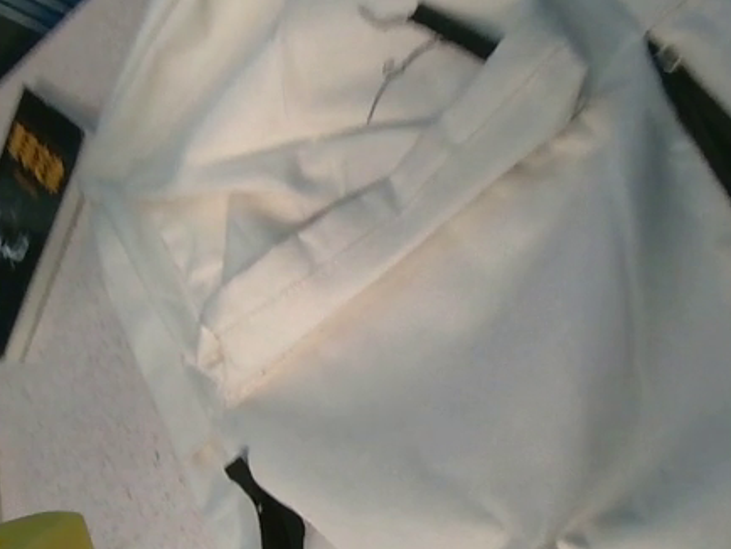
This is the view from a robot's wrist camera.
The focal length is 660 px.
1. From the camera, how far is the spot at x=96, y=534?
18.6 in
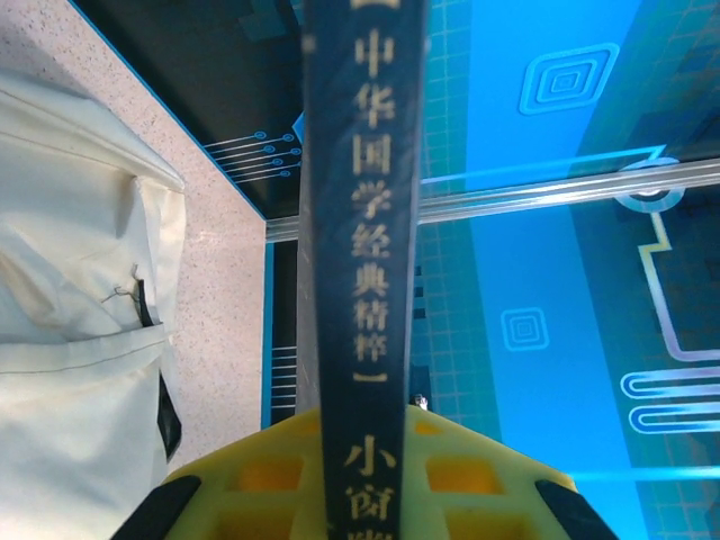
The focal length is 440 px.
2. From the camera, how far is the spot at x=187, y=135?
24.6 in
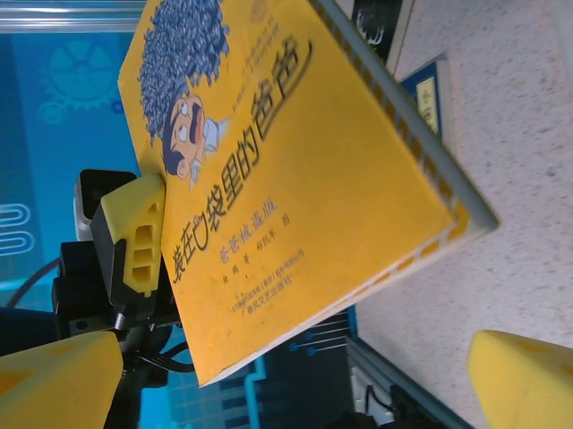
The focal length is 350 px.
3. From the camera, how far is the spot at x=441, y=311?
17.1 in
